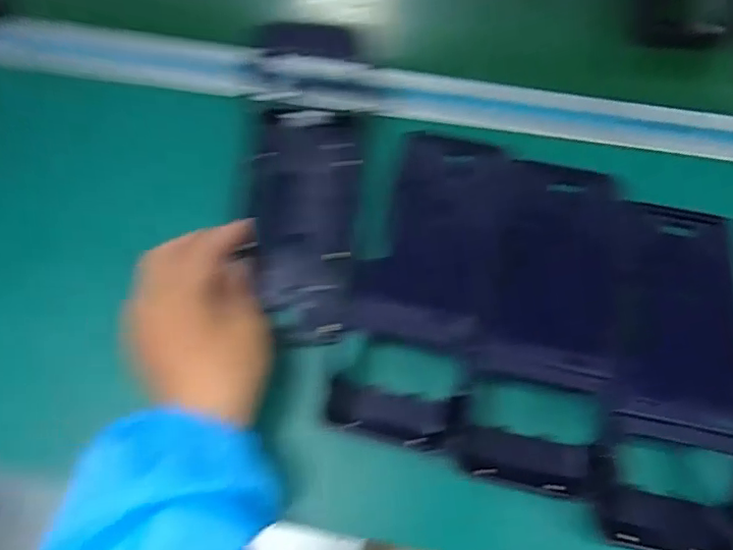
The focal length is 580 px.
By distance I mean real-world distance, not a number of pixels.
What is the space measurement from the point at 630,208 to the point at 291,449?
0.281 metres

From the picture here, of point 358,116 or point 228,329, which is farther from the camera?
point 358,116

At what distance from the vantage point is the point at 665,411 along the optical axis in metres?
0.313

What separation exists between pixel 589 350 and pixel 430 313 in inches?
3.84

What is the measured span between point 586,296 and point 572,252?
3.7cm

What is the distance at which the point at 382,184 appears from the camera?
0.407m

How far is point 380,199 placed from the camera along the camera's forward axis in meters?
0.400

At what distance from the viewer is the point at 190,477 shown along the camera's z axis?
0.298 m

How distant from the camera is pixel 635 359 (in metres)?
0.330

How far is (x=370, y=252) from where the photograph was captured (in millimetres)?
379

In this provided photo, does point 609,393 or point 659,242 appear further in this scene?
point 659,242

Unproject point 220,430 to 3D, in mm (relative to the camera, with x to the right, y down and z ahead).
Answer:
(-74, 81, 308)

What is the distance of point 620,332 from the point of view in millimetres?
336

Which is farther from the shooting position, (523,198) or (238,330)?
(523,198)

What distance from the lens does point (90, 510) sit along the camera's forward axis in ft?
0.975

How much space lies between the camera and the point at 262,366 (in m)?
0.354

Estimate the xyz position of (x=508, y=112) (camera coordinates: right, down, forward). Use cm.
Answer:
(11.7, -13.2, 46.8)

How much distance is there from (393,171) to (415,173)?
0.016 meters

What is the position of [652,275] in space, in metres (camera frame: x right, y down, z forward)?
(0.187, 0.000, 0.362)

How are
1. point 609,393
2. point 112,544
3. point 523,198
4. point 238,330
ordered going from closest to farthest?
point 112,544 → point 609,393 → point 238,330 → point 523,198

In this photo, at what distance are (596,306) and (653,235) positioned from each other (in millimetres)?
79

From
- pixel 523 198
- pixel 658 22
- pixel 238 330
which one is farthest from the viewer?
pixel 658 22

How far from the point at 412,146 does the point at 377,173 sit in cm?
3.6
